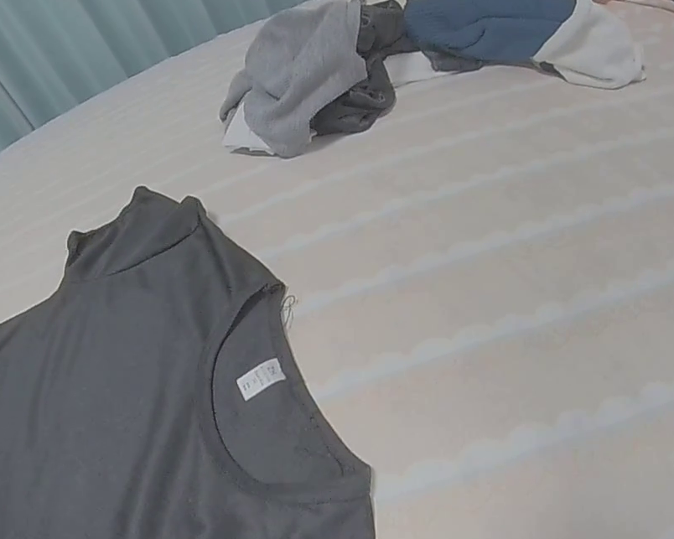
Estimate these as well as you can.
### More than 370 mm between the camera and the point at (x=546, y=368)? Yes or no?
No

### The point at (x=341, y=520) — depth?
206 mm

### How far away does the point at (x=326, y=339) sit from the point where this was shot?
307 mm

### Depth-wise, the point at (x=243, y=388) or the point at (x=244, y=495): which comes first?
The point at (x=244, y=495)

